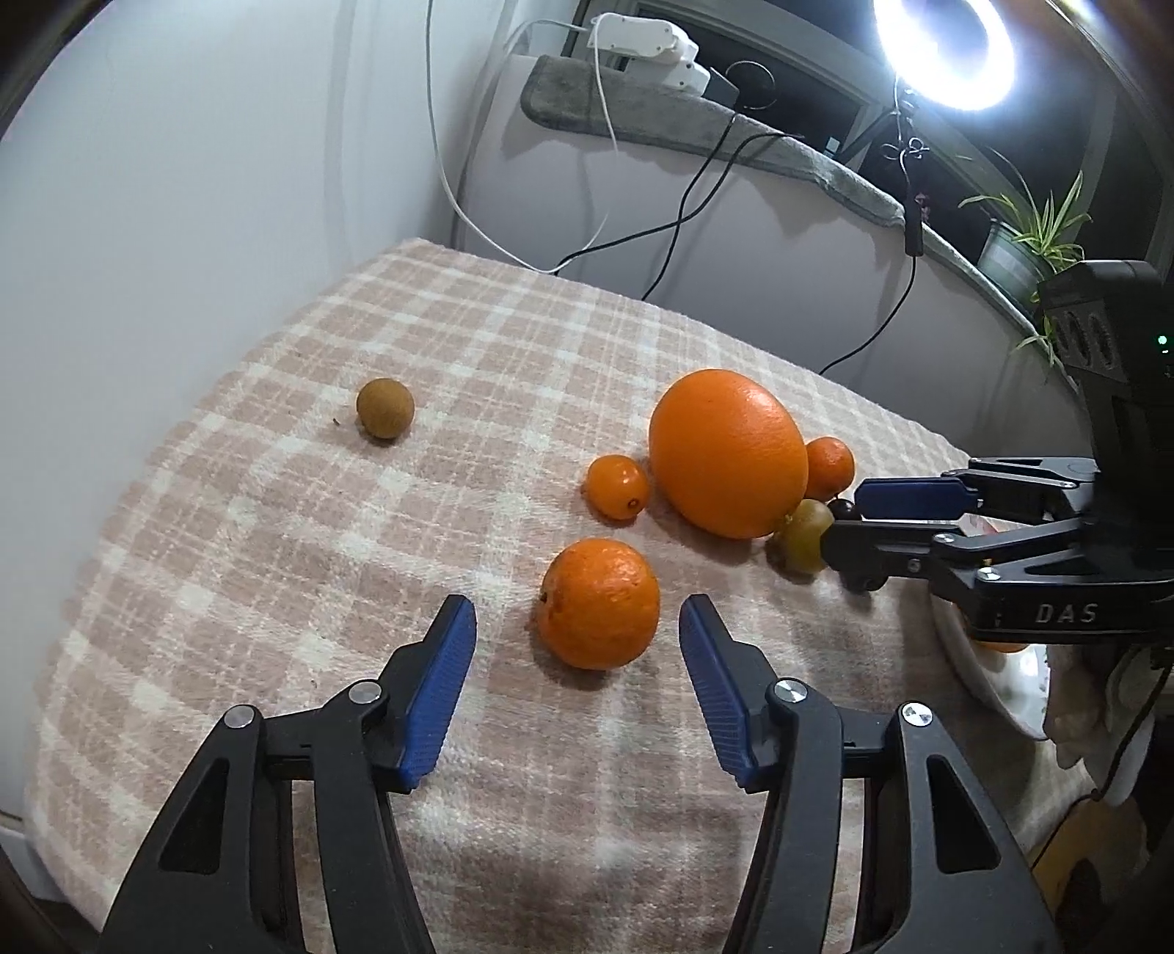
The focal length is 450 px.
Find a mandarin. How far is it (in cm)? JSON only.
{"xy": [598, 601], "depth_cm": 11.8}
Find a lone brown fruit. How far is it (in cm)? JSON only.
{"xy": [387, 407], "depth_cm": 17.0}
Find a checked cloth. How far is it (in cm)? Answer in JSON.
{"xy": [293, 514], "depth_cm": 14.1}
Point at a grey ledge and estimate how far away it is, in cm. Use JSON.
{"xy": [659, 117], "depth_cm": 33.2}
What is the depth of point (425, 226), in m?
0.378
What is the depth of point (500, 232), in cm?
45.2
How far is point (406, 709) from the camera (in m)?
0.071
